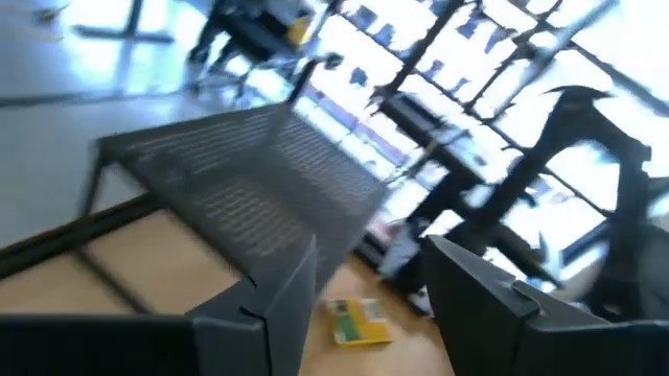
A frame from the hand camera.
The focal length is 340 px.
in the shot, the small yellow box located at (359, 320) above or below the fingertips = below
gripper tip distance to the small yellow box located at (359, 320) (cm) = 42
